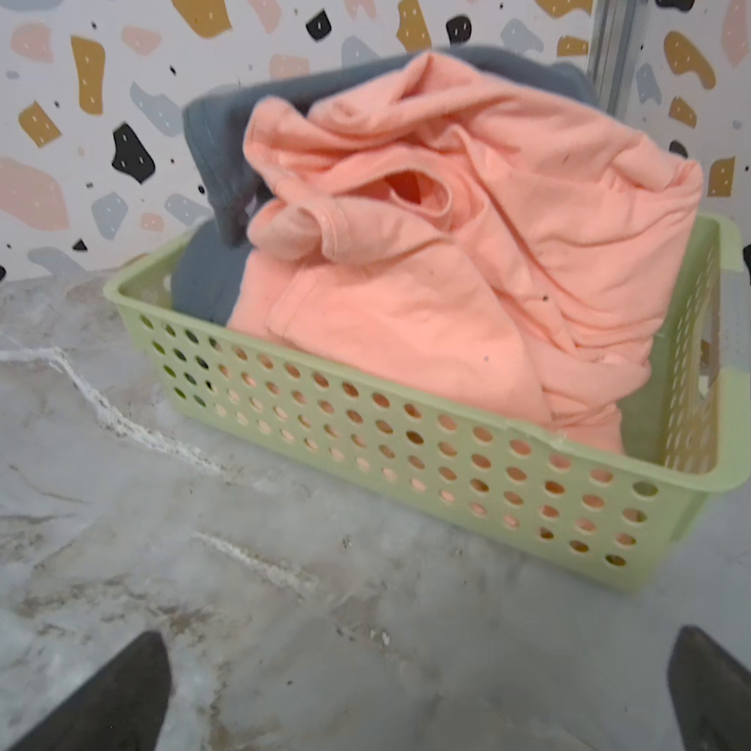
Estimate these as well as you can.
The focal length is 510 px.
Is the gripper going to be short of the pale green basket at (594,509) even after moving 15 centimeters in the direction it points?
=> Nope
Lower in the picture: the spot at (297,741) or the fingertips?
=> The spot at (297,741)
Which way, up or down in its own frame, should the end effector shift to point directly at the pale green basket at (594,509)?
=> Down
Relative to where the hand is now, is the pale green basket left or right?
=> Right
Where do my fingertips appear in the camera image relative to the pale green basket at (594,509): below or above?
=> Below
